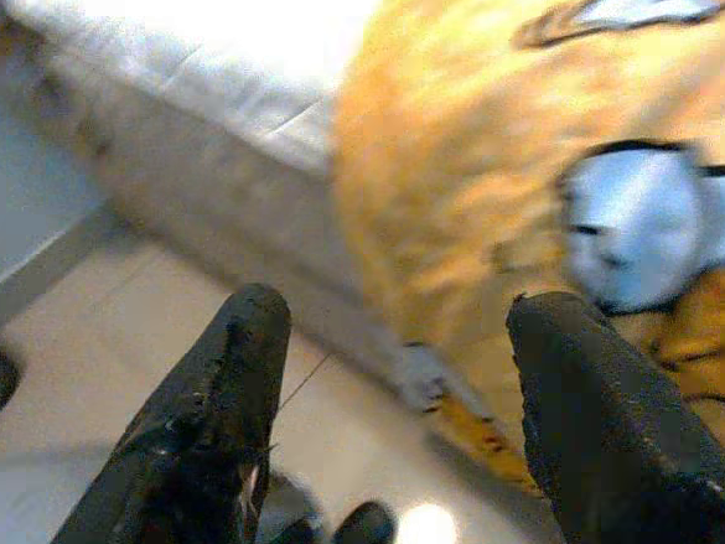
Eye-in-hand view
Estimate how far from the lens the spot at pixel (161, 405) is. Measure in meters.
0.064 metres

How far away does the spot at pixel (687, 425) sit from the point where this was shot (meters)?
0.062 metres

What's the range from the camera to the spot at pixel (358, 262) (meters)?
0.487 metres

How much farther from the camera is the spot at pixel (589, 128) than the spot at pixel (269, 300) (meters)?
0.169 metres

